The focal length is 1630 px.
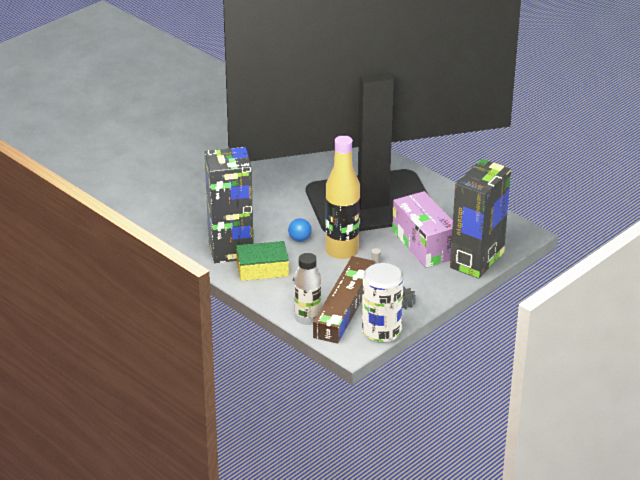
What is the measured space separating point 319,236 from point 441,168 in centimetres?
187.2

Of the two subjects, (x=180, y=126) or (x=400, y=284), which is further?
(x=180, y=126)

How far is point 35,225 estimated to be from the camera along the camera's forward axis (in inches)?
99.13

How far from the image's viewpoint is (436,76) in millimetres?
2916

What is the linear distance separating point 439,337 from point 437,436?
1.217 feet

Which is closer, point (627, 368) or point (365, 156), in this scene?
point (627, 368)

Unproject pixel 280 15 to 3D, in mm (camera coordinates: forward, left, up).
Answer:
(2766, 67, 382)

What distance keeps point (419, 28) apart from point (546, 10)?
2838 mm

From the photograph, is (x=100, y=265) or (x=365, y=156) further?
(x=365, y=156)

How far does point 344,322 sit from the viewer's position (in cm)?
272.2

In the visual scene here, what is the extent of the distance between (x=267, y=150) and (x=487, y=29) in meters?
0.447

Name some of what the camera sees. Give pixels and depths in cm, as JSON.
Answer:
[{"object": "bottle", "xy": [307, 289], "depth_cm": 270.7}]

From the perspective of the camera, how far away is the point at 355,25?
2814 millimetres

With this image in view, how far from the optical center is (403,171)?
311.7cm

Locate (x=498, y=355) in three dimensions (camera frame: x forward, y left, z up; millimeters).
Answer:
(4091, -449, -290)

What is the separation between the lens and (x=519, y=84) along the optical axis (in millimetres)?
5183

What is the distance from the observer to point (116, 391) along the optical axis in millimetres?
2558

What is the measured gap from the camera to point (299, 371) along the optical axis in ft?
13.248
